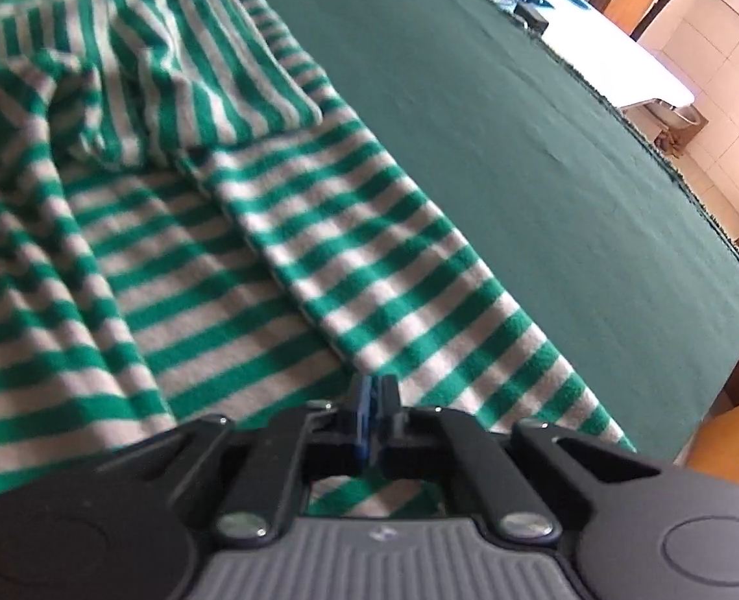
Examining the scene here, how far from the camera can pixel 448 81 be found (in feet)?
1.072

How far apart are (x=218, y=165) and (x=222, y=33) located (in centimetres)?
11.6

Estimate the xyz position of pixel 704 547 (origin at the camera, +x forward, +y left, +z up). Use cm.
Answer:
(4.7, -4.4, -3.5)

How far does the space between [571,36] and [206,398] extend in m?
0.974

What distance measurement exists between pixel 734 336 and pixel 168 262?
14.42 inches

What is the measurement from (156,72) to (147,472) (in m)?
0.207

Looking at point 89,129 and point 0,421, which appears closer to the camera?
point 0,421

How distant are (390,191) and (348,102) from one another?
0.086 metres

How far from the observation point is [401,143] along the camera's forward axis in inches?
10.84

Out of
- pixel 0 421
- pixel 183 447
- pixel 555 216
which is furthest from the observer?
pixel 555 216

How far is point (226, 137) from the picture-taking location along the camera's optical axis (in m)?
0.216

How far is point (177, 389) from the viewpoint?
6.45 inches

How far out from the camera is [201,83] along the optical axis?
228mm

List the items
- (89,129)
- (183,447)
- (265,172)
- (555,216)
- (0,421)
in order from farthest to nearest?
(555,216), (265,172), (89,129), (0,421), (183,447)

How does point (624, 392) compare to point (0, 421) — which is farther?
point (624, 392)

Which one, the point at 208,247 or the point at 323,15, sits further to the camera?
the point at 323,15

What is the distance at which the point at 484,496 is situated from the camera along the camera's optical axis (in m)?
0.067

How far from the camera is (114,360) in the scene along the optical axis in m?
0.151

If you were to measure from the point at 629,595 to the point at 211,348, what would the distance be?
6.33 inches

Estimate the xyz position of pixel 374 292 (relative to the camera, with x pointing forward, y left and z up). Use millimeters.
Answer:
(202, -2, 3)

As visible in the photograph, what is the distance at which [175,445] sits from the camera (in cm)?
8.5

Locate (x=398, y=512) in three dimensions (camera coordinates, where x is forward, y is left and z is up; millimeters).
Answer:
(165, -10, -78)

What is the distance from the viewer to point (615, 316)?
0.256 m
